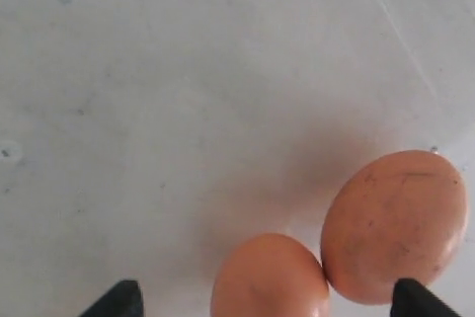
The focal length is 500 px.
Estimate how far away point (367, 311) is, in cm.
22.9
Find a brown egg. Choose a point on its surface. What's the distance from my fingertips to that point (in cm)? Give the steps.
Where the fingertips would meet: pixel (271, 314), depth ~ 12.0 cm
Brown egg: pixel (395, 220), depth ~ 14.9 cm
Forward = object depth - fingertip depth = 14.9 - 12.0 = 2.9 cm
Right of the fingertips ~ 3.7 cm
Down from the fingertips ~ -2.0 cm
Distance = sqrt(forward**2 + right**2 + down**2) = sqrt(2.9**2 + 3.7**2 + (-2.0)**2) = 5.1 cm
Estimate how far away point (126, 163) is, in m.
0.162
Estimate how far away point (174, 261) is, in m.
0.186
